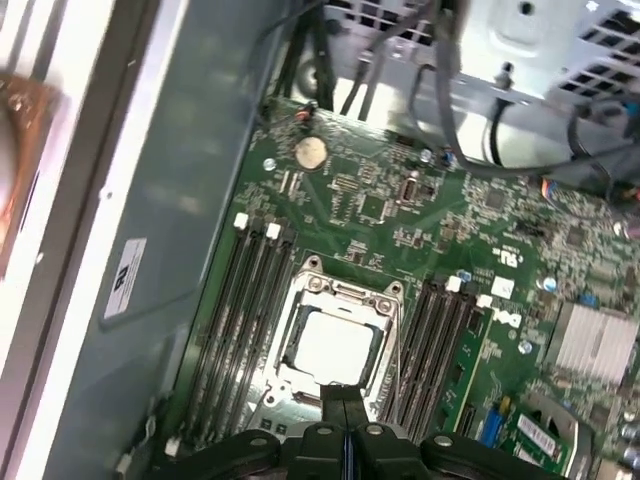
> Please compute the straight-line distance between pixel (323, 78) and pixel (275, 233). [cm] Just the number.
11.1
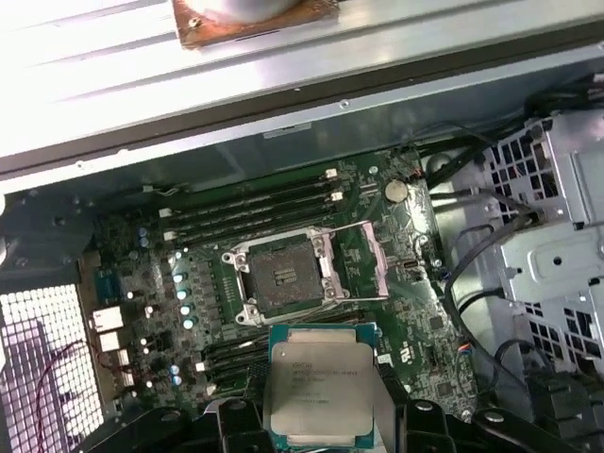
> Please compute the straight-line distance between pixel (217, 250) and pixel (221, 319). [cm] Just the number.
6.1
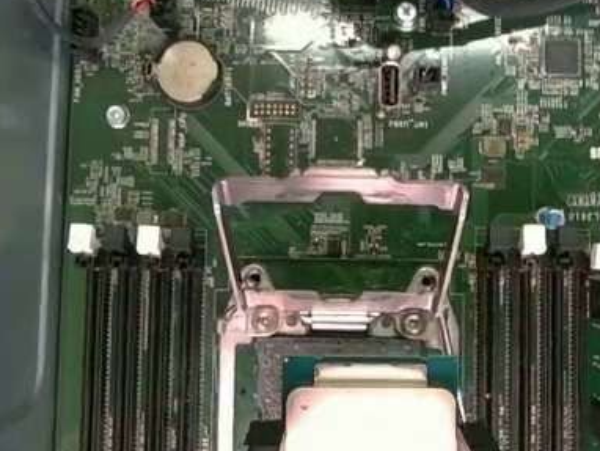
> Please compute the straight-line distance between pixel (583, 327) and pixel (336, 121). [cm] Just the number.
10.1
